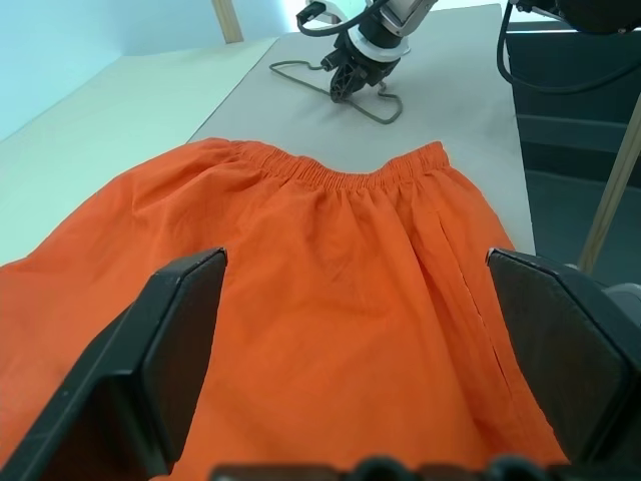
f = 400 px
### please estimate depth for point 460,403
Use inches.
7.4

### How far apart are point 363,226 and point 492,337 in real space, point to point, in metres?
0.124

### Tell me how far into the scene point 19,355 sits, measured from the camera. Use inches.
11.1

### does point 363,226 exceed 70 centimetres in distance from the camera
no

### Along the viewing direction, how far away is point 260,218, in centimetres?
31.9

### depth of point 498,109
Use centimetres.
40.6

